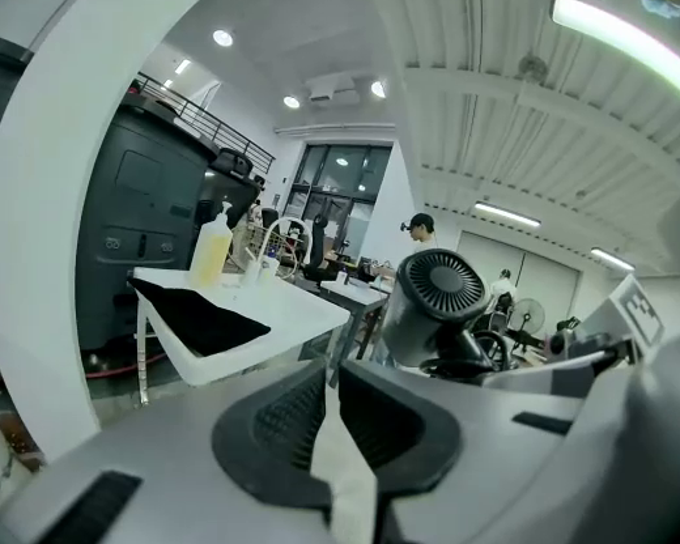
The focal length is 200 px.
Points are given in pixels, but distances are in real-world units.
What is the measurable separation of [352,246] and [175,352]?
556.1 centimetres

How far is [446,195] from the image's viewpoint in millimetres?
3815

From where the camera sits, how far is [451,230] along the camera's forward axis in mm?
4585

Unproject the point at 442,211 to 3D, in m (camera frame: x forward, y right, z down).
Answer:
(4.650, 2.649, -1.544)

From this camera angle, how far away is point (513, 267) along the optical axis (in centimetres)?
397.9

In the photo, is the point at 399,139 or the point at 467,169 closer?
the point at 399,139

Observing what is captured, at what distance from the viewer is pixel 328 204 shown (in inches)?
240.27

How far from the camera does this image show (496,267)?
4.148 m

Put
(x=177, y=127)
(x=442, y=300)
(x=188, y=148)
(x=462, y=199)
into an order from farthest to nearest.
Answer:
(x=462, y=199) → (x=188, y=148) → (x=177, y=127) → (x=442, y=300)

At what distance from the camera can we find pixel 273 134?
19.922 feet

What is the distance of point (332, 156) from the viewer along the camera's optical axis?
241.11 inches

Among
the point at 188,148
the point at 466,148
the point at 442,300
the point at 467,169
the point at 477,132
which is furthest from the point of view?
the point at 467,169

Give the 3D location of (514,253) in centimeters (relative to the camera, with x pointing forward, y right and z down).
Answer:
(399.1, 431.1, -42.4)

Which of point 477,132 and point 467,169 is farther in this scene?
point 467,169

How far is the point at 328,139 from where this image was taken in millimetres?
5748

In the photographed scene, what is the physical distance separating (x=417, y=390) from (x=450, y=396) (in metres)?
0.013

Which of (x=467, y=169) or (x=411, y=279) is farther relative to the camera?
(x=467, y=169)

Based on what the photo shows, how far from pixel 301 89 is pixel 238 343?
691.9cm

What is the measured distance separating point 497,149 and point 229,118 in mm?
6731

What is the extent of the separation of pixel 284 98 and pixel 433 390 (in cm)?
751.2

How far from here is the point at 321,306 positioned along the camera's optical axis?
917 mm

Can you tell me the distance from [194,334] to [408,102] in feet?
8.140

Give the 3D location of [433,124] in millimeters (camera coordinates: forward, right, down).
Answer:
(1998, 1193, -1833)
